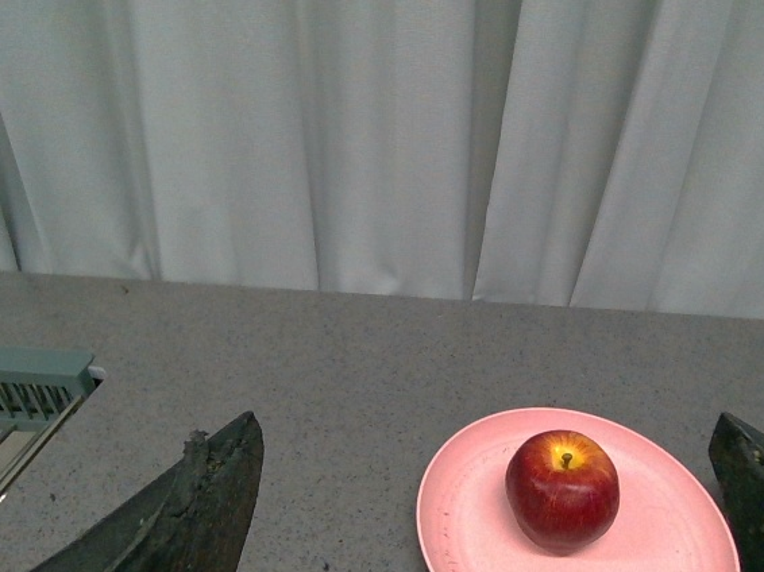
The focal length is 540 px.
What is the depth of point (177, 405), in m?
0.511
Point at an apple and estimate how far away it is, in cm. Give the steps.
Pixel: (562, 478)
Endpoints: (536, 434), (589, 542)
Span in pixels = sqrt((589 - 536)^2 + (542 - 434)^2) = 120 px
True span ≈ 7.9 cm
Depth = focal length * true span / span in pixels = 540 * 7.9 / 120 = 35.5 cm
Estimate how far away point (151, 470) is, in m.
0.444
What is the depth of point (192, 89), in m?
0.569
